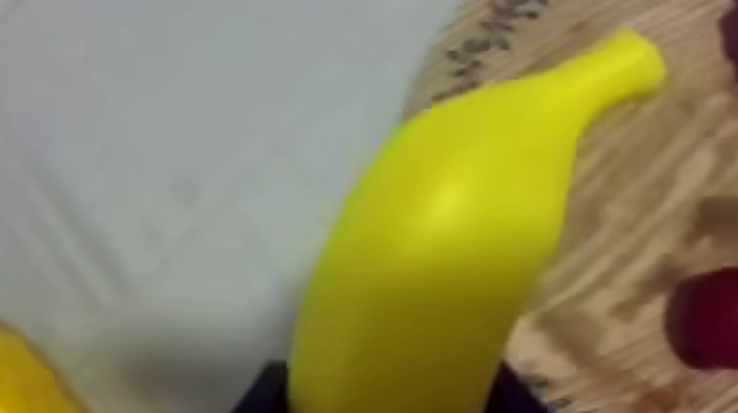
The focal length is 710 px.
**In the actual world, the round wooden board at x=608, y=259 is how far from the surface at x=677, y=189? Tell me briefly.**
Estimated: 2.2 in.

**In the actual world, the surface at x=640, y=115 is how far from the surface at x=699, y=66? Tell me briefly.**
Estimated: 1.9 in.

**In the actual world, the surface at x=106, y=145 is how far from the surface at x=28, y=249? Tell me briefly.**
Estimated: 3.2 in.

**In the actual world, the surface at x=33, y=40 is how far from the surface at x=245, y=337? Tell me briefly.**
Estimated: 9.3 in.

